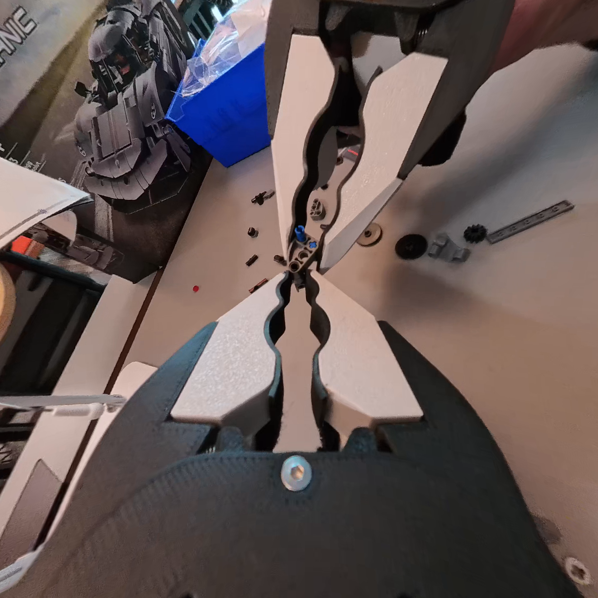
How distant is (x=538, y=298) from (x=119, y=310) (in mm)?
519

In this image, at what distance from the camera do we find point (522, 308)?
0.512 feet

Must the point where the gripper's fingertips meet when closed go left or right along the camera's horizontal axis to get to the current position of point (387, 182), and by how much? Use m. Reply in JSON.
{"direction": "right", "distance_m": 0.040}

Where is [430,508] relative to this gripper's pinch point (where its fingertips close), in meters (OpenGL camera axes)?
(0.023, -0.053, 0.107)

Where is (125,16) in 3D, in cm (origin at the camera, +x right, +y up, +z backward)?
(-23.3, 38.1, -33.8)

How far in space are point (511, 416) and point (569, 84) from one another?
9.98 inches

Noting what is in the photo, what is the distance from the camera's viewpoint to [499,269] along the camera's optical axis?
0.558 feet

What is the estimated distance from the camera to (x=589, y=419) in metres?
0.13

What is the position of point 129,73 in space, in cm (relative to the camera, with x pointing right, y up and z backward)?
(-23.4, 31.1, -34.6)

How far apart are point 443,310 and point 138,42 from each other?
52.3cm

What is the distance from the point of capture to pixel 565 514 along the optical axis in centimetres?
11.8

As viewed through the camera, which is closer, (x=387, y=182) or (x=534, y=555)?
(x=534, y=555)

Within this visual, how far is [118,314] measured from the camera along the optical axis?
415mm

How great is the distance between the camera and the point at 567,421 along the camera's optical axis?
12.9 centimetres

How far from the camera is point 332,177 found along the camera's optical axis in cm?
28.6

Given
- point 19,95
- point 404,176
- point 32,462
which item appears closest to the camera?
point 404,176

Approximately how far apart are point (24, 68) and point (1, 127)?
0.230ft

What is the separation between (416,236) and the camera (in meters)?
0.21

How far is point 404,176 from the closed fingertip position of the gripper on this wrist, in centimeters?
7.3

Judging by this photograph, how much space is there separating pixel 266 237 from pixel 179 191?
0.734 feet

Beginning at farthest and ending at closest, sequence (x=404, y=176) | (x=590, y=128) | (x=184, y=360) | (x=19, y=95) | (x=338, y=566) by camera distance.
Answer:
(x=19, y=95) → (x=590, y=128) → (x=404, y=176) → (x=184, y=360) → (x=338, y=566)

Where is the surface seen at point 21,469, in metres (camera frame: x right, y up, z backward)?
(-0.415, -0.254, -0.375)

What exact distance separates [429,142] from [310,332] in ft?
0.52

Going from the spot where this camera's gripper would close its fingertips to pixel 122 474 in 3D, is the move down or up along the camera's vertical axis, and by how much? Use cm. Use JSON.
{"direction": "down", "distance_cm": 5.2}

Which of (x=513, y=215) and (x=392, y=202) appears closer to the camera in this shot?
(x=513, y=215)

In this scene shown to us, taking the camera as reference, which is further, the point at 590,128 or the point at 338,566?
the point at 590,128

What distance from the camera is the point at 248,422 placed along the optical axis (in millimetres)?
68
